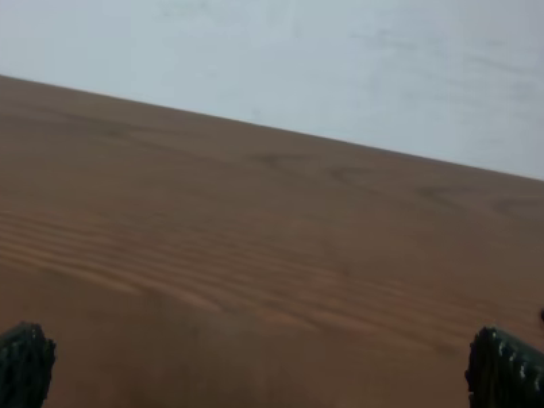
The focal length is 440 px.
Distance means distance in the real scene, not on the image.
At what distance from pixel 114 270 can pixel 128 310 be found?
4.2 cm

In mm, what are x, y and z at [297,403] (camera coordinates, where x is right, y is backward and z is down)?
(15, -269, 121)

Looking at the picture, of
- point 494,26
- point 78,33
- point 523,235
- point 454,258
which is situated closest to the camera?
point 454,258

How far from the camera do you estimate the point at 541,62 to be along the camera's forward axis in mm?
540

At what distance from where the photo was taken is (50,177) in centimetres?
42.1

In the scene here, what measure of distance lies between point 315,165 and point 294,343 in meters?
0.28

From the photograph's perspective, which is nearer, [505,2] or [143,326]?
[143,326]

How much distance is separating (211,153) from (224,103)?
0.11 meters

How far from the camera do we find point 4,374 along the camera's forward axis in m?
0.08

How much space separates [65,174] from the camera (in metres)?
0.43

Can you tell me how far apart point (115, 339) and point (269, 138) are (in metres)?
0.36

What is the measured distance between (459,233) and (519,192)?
172 mm

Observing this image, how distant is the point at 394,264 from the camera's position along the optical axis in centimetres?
40.1

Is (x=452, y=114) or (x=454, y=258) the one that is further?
(x=452, y=114)

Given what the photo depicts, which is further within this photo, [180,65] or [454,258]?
[180,65]

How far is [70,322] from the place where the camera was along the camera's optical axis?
0.942 feet

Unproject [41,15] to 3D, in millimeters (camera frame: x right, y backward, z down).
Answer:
(-303, -560, -247)

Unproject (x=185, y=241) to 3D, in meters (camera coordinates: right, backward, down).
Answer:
(-0.074, -0.377, 0.032)

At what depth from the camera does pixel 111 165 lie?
17.99 inches

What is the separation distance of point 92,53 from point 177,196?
0.944 feet

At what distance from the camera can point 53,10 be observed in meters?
0.56

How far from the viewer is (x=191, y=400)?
0.845 ft

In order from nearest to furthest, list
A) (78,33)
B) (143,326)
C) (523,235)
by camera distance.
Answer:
(143,326) < (523,235) < (78,33)
